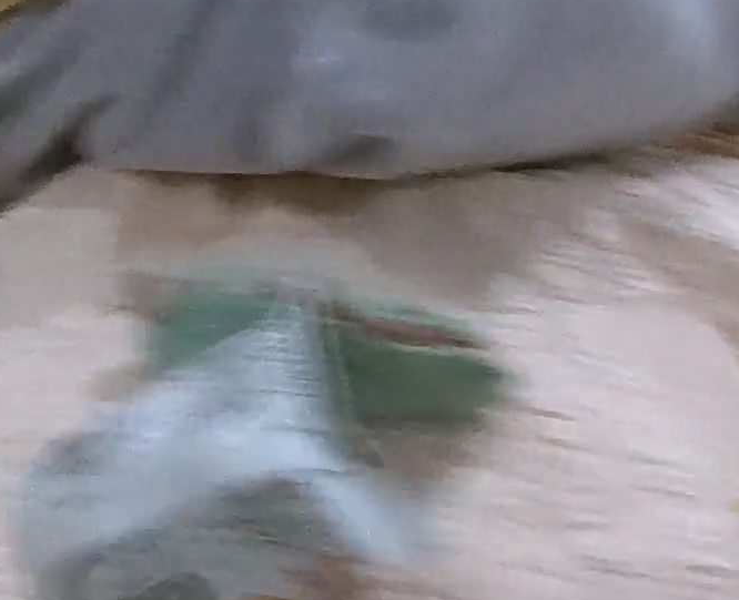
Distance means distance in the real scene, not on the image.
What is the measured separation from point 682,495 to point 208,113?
0.256 meters

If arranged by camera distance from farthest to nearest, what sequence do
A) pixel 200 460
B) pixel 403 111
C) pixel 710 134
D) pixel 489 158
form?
1. pixel 710 134
2. pixel 489 158
3. pixel 403 111
4. pixel 200 460

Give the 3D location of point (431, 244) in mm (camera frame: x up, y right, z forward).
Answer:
(24, 26, 295)

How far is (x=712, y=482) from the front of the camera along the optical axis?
19.6 cm

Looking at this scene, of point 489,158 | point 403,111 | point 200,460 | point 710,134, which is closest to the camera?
point 200,460

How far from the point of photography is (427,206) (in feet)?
1.008

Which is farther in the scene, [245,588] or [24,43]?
[24,43]

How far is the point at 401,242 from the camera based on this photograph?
299 mm

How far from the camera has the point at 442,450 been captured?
0.721ft

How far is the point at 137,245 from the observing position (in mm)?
316

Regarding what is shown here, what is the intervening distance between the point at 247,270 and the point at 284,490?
143mm

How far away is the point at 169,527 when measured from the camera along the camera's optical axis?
0.171 meters

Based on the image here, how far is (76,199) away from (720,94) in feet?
1.037

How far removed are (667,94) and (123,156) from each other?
256 millimetres

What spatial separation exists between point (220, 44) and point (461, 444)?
20.6 centimetres

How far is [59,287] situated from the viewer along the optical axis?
0.987 ft

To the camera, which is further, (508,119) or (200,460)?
(508,119)

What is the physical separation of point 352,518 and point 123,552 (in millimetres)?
66

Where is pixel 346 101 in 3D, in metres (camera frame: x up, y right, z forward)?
(0.073, -0.011, 0.245)

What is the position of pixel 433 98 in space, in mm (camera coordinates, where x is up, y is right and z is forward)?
(74, 20, 242)

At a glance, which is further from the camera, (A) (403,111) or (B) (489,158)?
(B) (489,158)

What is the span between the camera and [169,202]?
33.2 centimetres

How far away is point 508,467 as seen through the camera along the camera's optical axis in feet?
0.697
